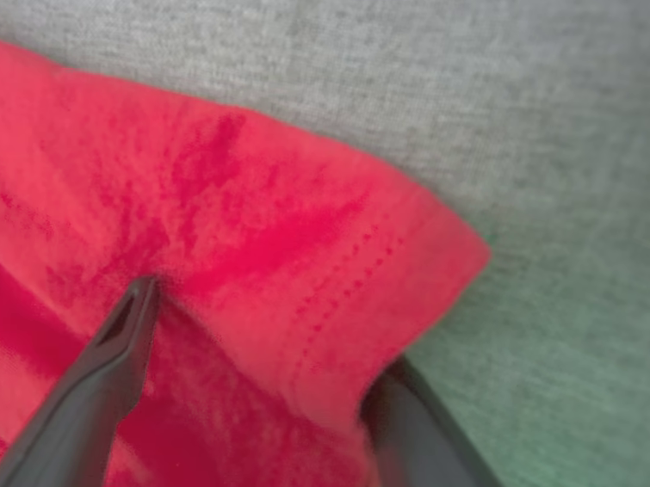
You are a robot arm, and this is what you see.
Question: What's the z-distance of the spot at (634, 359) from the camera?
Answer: The camera is 7.1 cm from the spot at (634, 359).

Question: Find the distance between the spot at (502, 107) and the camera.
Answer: It's about 6.9 cm away.

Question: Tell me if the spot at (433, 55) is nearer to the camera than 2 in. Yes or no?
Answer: No

